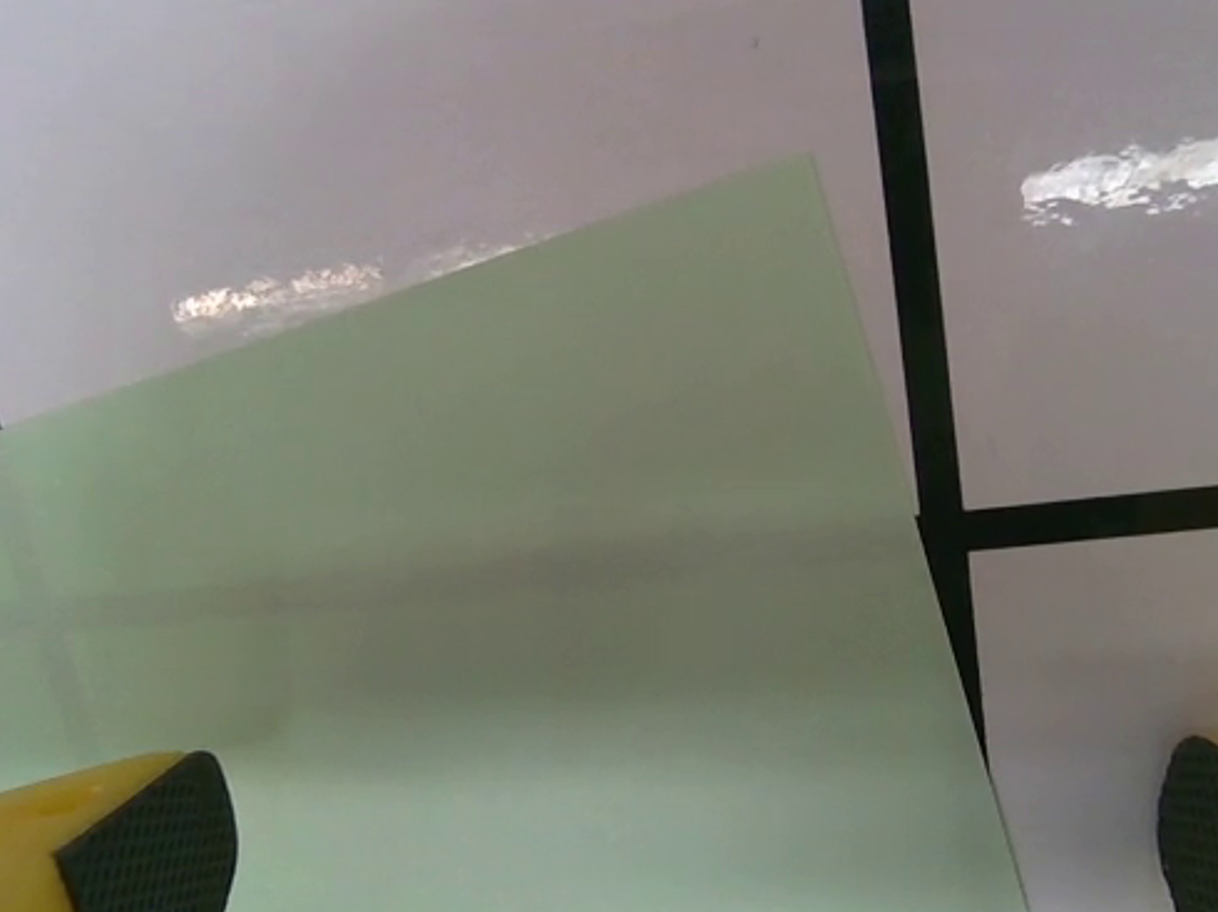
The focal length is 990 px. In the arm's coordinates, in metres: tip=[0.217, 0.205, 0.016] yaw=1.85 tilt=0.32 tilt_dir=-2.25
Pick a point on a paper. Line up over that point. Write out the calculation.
Paper: at (498, 654)
Going straight down, the gripper lands at: (706, 757)
Offset right in the image ≈ -0.022 m
Offset up in the image ≈ 0.010 m
Image right, in the arm's axes = (cos(yaw), sin(yaw)) = (cos(1.85), sin(1.85)) = (-0.276, 0.961)
Image up, in the arm's axes = (-sin(yaw), cos(yaw)) = (-0.961, -0.276)
Move = offset right * image right + offset up * image up = -0.022 * (-0.276, 0.961) + 0.010 * (-0.961, -0.276) = (-0.004, -0.024) m
Target = tip + move = (0.217, 0.205) + (-0.004, -0.024) = (0.213, 0.181) m
Length of the move = sqrt((-0.004)^2 + (-0.024)^2) = 0.024 m
Lined up before moving (within 0.02 m)? 0.024 >= 0.02, so no
